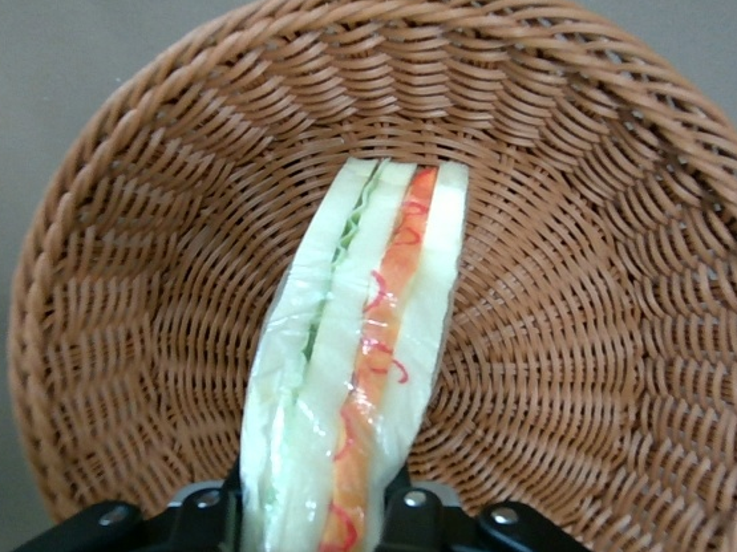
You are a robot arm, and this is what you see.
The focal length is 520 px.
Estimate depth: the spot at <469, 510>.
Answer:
That's 234 millimeters.
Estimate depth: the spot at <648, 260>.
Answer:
That's 206 millimeters.
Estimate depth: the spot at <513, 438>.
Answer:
That's 226 millimeters.
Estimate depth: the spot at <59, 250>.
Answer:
That's 188 millimeters.
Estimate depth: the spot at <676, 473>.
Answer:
That's 207 millimeters.
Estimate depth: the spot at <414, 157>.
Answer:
That's 212 millimeters.
